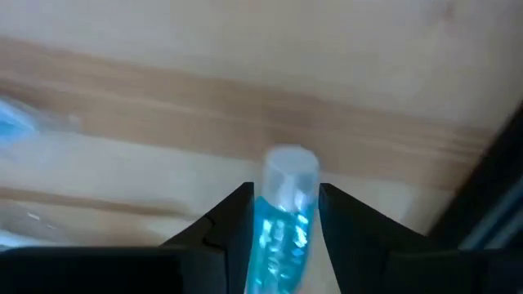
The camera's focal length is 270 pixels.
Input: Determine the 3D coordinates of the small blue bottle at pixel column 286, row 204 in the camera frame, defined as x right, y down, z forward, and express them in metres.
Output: 0.012, 0.026, 0.120
